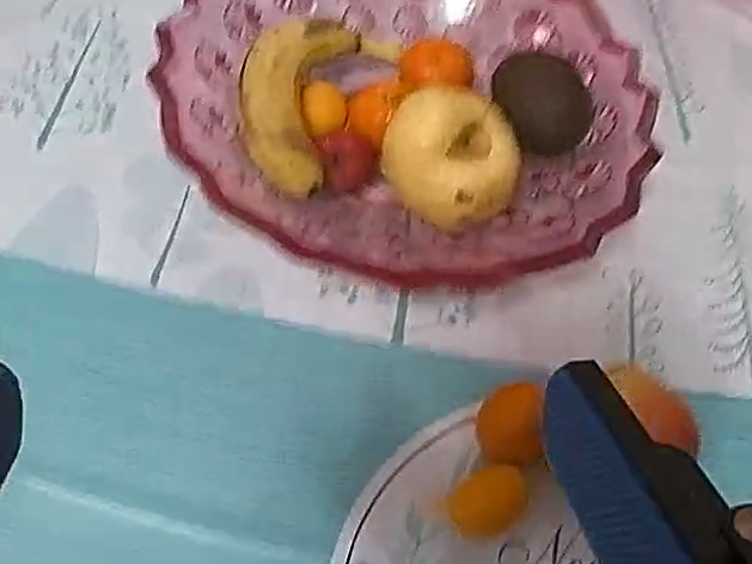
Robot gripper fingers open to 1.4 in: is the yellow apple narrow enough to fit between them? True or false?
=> False.
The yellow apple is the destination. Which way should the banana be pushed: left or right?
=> Right.
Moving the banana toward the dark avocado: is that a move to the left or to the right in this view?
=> Right.
